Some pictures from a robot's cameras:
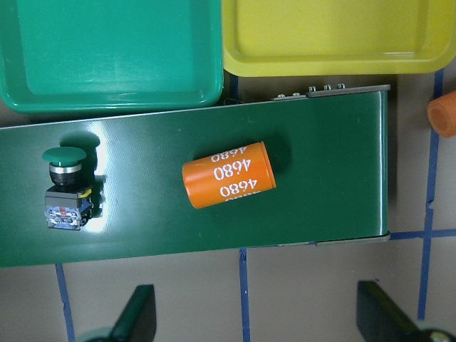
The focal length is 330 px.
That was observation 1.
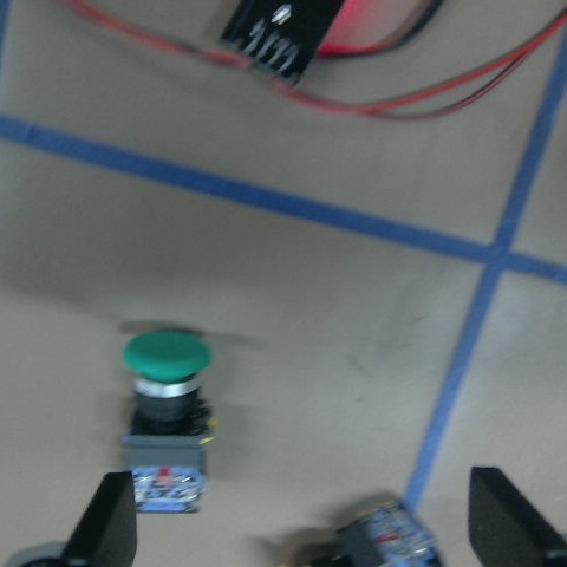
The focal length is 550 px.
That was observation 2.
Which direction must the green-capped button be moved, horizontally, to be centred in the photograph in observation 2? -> right
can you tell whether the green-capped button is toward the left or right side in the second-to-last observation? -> left
